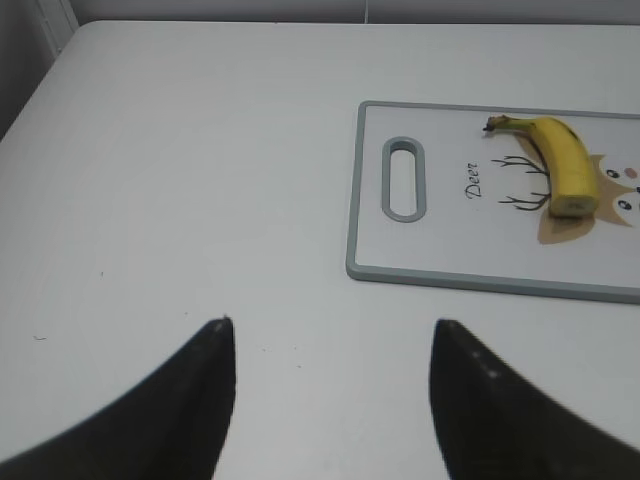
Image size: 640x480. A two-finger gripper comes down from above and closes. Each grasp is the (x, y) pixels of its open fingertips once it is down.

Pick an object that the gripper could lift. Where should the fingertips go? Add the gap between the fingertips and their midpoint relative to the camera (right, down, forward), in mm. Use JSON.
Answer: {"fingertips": [[522, 195], [596, 168]], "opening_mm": 83, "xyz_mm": [216, -40, 451]}

